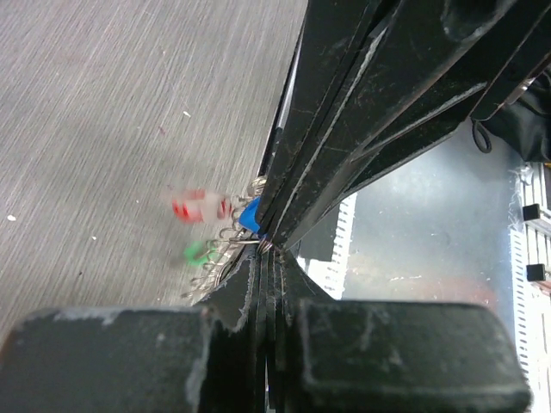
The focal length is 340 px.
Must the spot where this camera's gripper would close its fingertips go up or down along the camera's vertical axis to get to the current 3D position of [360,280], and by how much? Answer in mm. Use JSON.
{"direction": "down", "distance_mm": 70}

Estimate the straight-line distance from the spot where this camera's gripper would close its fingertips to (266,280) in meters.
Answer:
0.053

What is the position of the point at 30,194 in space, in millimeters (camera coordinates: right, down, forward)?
(-205, -11, 278)

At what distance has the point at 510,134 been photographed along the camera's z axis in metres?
0.592

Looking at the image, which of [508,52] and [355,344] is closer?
[355,344]

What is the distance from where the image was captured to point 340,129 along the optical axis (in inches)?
3.39

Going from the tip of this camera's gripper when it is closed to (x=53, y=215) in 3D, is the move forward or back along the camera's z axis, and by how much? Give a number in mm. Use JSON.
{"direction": "forward", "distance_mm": 133}

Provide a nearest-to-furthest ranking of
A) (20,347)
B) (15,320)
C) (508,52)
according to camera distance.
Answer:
(20,347) < (508,52) < (15,320)

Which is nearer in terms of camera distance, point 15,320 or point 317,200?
point 317,200

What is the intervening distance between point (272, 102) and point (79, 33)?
0.702 ft

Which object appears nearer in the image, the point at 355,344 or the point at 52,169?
the point at 355,344

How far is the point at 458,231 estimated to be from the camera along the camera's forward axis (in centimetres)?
51.7

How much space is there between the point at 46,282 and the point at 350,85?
290 mm

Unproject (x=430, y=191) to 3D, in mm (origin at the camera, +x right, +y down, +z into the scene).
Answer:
(234, -26, 510)

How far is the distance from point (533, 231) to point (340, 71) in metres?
0.714

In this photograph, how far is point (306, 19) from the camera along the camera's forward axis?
0.081m

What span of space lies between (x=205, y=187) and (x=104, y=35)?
0.186 metres

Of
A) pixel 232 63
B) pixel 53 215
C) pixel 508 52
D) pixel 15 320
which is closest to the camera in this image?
pixel 508 52

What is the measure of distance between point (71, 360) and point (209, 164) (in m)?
0.339

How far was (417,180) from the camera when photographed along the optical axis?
503 millimetres

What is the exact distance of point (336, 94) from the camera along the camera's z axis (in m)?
0.083

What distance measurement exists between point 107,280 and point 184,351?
0.970 ft

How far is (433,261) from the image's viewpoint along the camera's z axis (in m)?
0.475

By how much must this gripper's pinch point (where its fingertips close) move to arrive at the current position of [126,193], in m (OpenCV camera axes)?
(-0.136, -0.032, 0.165)

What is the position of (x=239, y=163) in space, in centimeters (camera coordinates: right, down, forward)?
(-4.1, -5.0, 37.7)

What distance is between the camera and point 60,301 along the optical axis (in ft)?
0.884

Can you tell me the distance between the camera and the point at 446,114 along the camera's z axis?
0.383 feet
